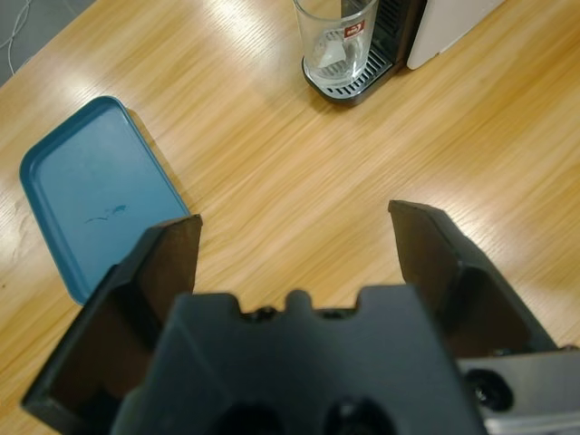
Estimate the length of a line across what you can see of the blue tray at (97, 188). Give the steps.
Real size ≈ 17.0 cm
Edges: (42, 230), (155, 159)
Size in the image = √((155 - 42)² + (230 - 159)²) = 133 px
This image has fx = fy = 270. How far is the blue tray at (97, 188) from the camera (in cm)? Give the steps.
Distance = focal length · real size / size in the image = 270 · 17.0 / 133 = 34.5 cm
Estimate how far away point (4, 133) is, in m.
0.38
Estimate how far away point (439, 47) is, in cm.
29.1
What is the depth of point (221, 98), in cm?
33.7
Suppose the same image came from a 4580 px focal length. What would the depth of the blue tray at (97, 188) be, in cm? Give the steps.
Distance = focal length · real size / size in the image = 4580 · 17.0 / 133 = 585.4 cm
